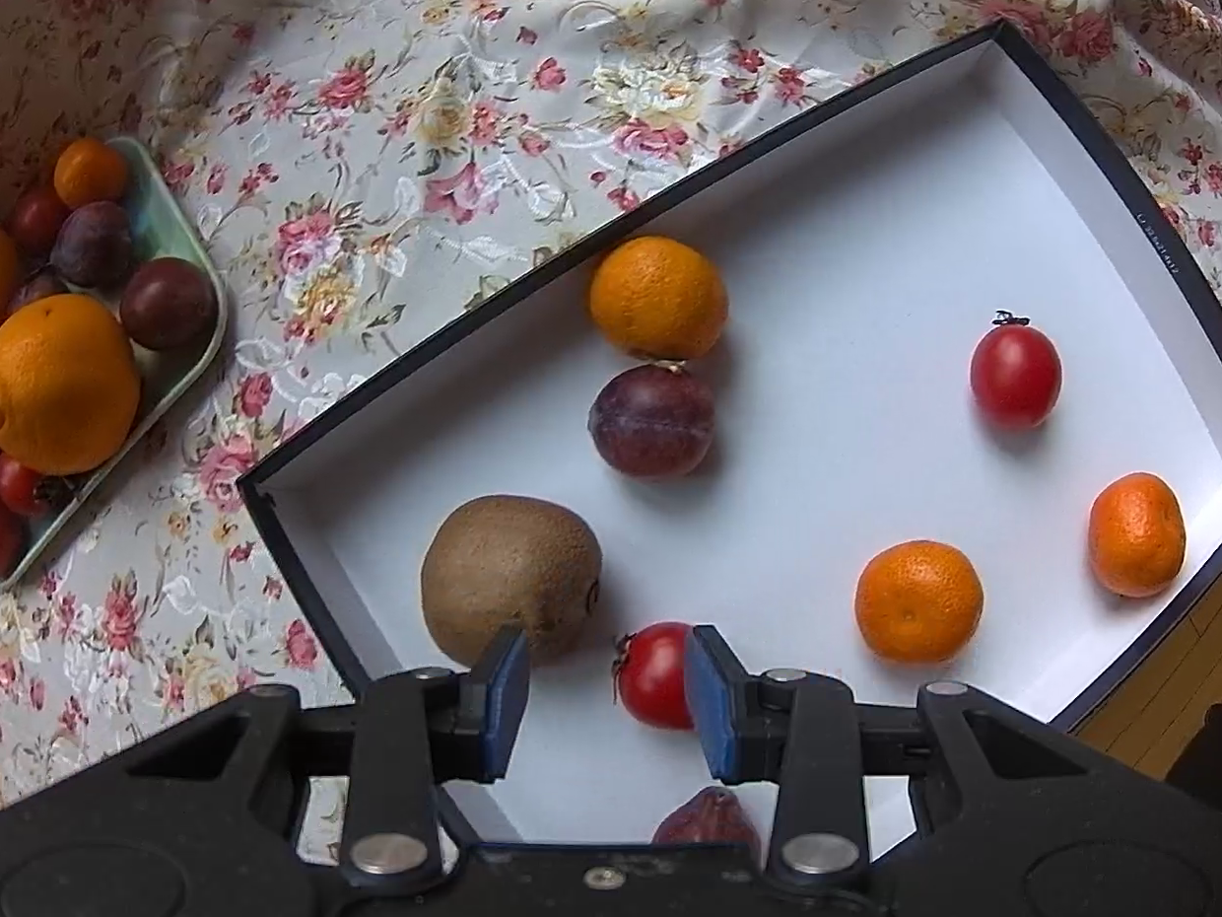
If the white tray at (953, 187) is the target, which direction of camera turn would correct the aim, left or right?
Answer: Right.
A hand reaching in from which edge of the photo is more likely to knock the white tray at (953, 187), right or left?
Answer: Right.
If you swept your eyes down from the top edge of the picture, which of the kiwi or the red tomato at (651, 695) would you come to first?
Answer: The kiwi.
